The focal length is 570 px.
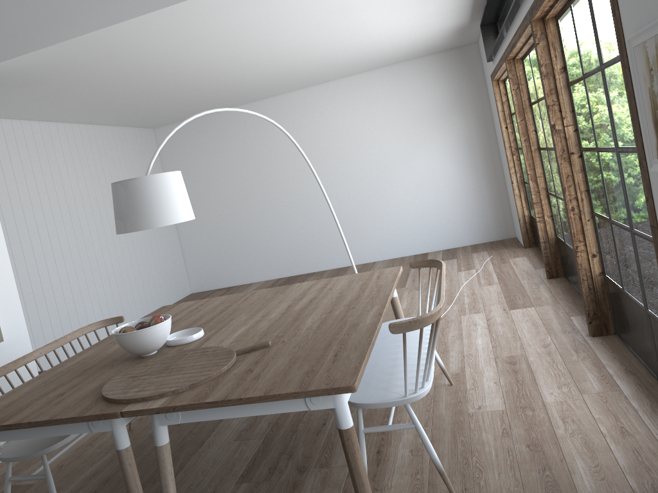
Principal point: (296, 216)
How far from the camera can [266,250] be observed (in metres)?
9.19

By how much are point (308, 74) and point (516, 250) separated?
3.58 meters

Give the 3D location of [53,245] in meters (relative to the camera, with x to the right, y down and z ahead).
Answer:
(-2.84, 0.34, 6.64)

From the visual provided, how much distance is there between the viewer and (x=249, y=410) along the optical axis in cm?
213

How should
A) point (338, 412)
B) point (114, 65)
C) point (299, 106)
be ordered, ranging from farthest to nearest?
point (299, 106) > point (114, 65) > point (338, 412)

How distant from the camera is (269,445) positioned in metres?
3.32

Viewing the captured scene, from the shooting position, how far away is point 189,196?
30.9ft

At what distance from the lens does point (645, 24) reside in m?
1.84

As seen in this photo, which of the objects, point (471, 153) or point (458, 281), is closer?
point (458, 281)

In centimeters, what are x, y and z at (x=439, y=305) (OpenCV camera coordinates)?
(63, 39, 248)

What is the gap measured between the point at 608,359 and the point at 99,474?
10.4ft

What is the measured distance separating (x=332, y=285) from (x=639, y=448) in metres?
1.86

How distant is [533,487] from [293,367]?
3.76ft

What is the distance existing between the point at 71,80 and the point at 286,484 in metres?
4.14

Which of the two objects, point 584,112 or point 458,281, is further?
point 458,281

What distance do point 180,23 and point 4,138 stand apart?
3.04 metres

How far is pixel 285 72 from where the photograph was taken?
7206mm

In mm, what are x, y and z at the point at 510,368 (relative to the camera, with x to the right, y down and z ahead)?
(1378, 981, 3643)

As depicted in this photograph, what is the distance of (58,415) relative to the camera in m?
2.32

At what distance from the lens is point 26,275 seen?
6.15m

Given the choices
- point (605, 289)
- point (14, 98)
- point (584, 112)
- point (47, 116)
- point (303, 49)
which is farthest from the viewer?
point (47, 116)

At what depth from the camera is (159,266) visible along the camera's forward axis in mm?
8809

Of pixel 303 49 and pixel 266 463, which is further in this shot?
pixel 303 49
